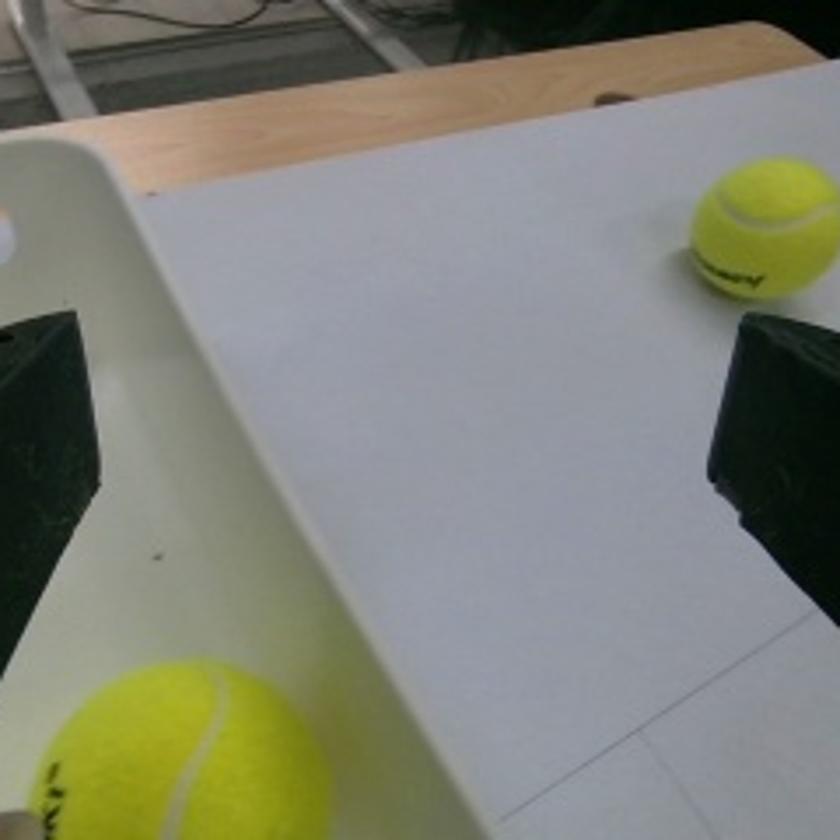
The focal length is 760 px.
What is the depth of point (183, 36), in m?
1.78
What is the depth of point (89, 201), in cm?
22.8
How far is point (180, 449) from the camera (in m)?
0.25
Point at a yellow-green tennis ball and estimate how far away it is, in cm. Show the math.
Location: (771, 211)
Opposite edges: (768, 159), (768, 295)
Span in pixels = 295 - 159 = 136 px
True span ≈ 6.2 cm
Distance = focal length × true span / span in pixels = 760 × 6.2 / 136 = 34.6 cm
